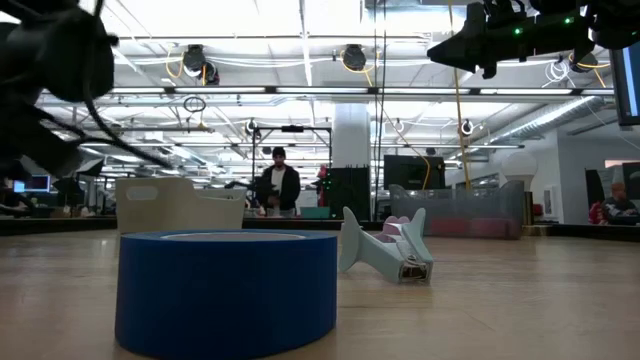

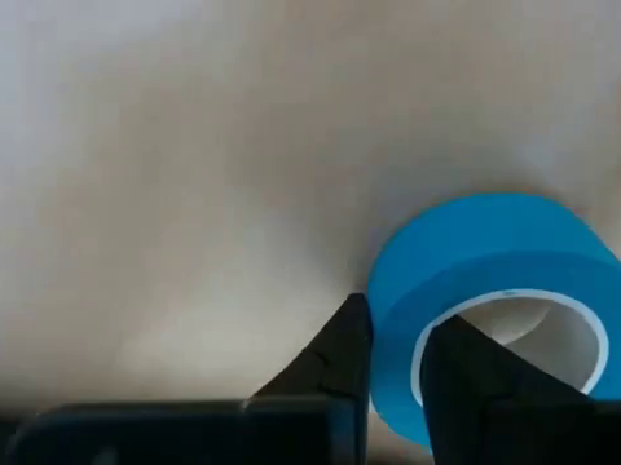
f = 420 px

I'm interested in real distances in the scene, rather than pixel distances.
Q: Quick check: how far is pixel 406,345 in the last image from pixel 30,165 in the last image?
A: roughly 0.083 metres
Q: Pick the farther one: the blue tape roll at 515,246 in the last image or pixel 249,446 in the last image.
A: the blue tape roll at 515,246 in the last image
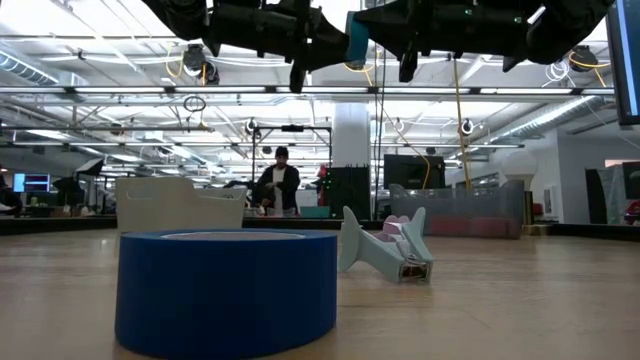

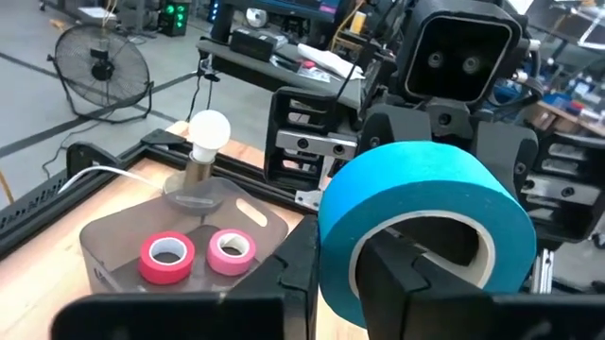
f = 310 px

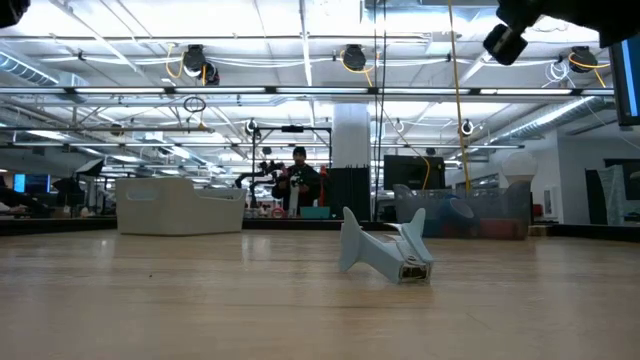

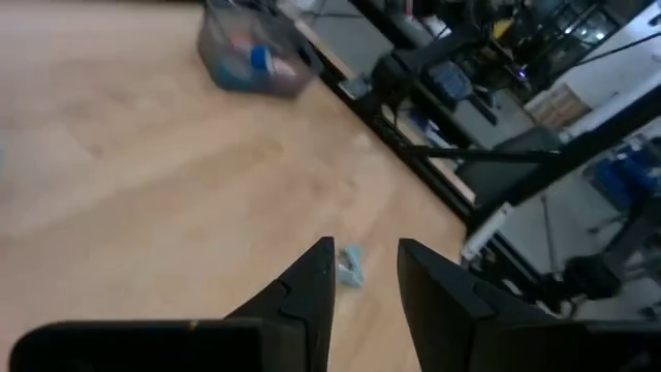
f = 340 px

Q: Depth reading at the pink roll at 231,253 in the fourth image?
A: roughly 0.412 metres
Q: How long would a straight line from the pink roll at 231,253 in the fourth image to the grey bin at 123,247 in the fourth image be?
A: roughly 0.128 metres
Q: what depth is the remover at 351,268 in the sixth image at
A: roughly 0.452 metres
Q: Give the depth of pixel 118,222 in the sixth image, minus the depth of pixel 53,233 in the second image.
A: 0.226 metres
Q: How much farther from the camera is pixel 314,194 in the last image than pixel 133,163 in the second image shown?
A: 0.434 metres
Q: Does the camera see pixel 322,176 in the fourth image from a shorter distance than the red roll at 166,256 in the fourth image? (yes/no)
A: yes
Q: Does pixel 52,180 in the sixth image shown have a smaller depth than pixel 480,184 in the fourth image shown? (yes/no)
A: no
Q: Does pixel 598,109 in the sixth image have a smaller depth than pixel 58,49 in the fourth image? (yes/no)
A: no
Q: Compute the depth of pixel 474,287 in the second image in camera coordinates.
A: roughly 0.077 metres
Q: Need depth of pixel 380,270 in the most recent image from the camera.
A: roughly 0.508 metres
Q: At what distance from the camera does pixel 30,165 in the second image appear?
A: roughly 0.087 metres
